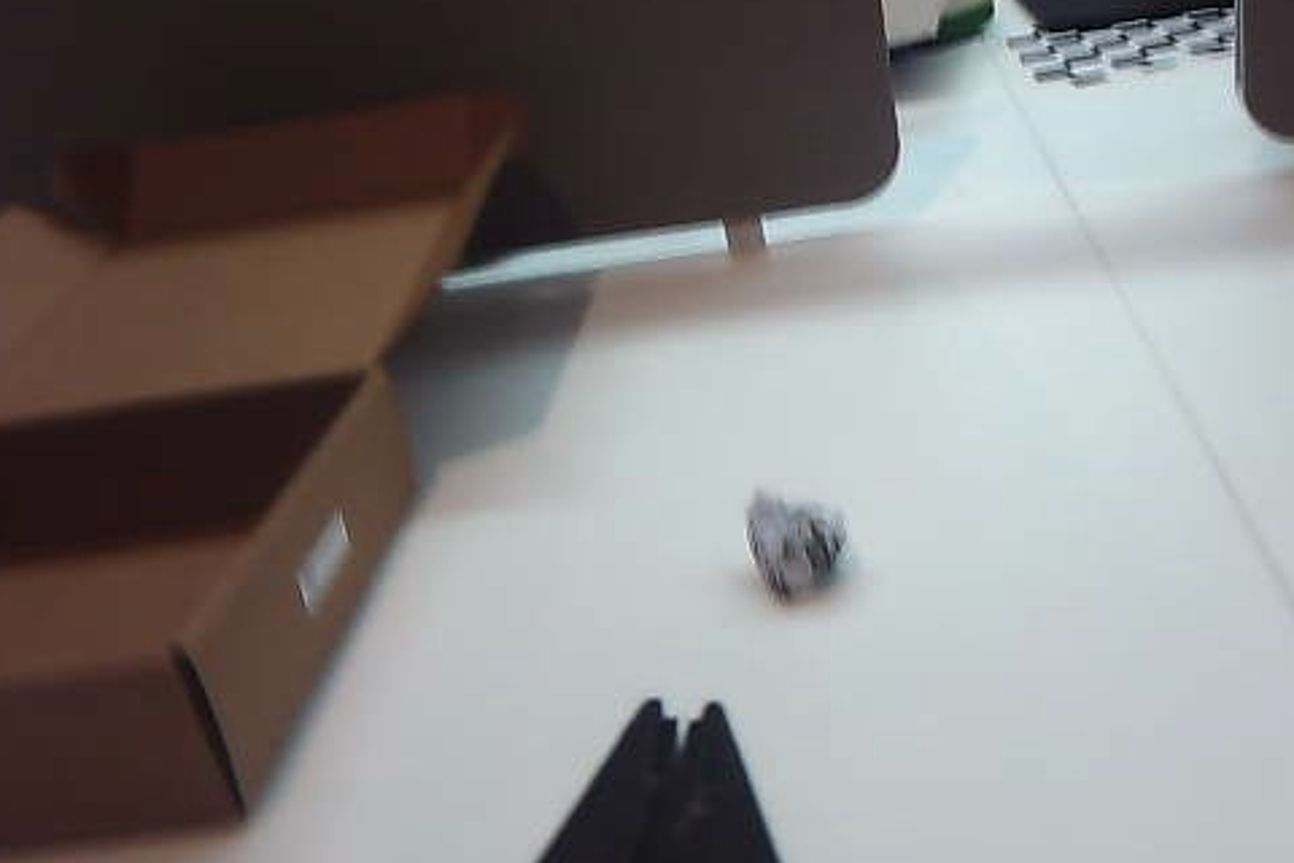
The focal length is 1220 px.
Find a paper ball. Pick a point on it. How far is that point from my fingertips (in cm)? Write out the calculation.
Where the fingertips would meet: pixel (688, 756), depth ≈ 9.6 cm
Paper ball: pixel (793, 546), depth ≈ 42.8 cm
Forward = object depth - fingertip depth = 42.8 - 9.6 = 33.2 cm
Right of the fingertips ≈ 0.6 cm
Down from the fingertips ≈ 5.6 cm
Straight-line distance = sqrt(forward^2 + right^2 + down^2) = sqrt(33.2^2 + 0.6^2 + 5.6^2) = 33.7 cm
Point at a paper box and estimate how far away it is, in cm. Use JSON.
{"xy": [171, 500], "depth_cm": 54.0}
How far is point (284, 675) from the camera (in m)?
0.40
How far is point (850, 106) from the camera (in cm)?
71.0
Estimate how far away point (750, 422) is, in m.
0.56
